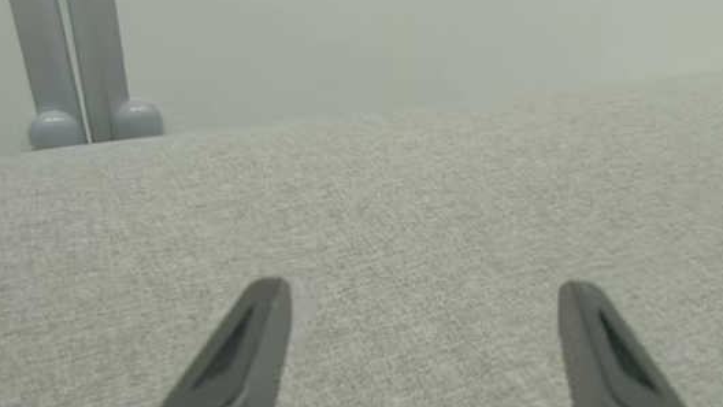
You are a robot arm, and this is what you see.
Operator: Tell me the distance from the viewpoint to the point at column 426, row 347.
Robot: 7.3 in or so.
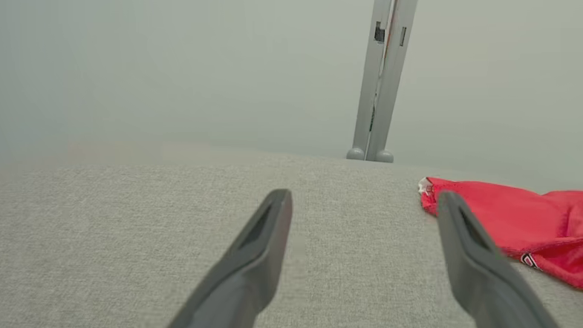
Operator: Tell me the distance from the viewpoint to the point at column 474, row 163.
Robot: 31.8 in or so.
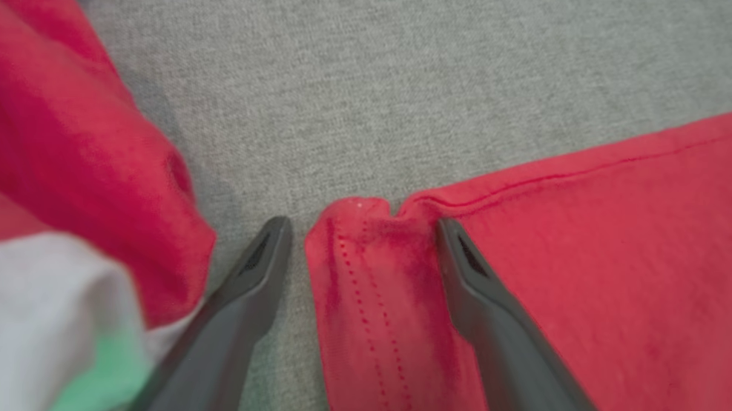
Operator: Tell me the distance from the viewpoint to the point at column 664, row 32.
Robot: 5.1 in or so.
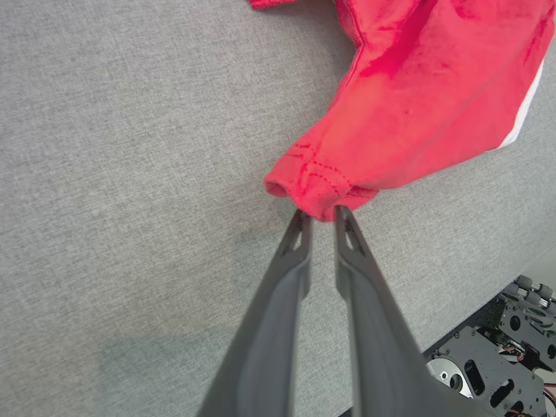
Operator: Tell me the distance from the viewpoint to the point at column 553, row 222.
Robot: 9.4 in or so.
